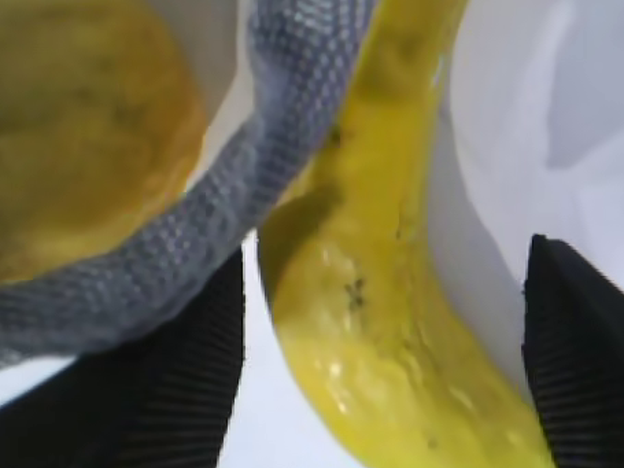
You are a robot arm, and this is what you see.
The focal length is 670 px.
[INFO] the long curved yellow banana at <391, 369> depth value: 0.128 m
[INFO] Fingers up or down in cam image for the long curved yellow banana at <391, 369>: down
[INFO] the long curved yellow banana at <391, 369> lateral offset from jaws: right 0.002 m
